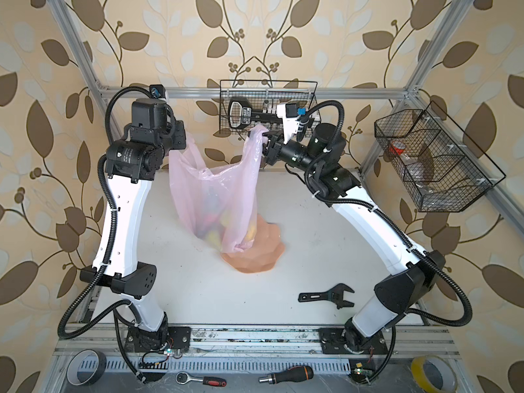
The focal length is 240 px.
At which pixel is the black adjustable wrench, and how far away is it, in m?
(336, 293), 0.834 m
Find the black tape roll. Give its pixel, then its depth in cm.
(84, 367), 71.7 cm
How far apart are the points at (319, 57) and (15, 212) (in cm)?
102.9
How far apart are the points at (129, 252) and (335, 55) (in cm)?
90.1
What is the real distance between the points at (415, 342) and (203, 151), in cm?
108.0
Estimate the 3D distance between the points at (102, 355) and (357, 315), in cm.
75.6
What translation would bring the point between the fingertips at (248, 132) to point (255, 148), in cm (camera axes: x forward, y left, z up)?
-2.2, -1.5, -4.6
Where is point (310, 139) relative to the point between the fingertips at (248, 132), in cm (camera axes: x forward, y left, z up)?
-10.6, -12.8, -4.2
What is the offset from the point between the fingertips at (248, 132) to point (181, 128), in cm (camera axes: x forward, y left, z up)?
-5.7, 16.3, -0.5
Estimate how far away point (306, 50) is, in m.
0.832
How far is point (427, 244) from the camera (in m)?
0.861
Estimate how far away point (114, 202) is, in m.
0.423
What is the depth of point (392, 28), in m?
0.779
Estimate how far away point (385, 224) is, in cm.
47.4
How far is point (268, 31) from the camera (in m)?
0.790
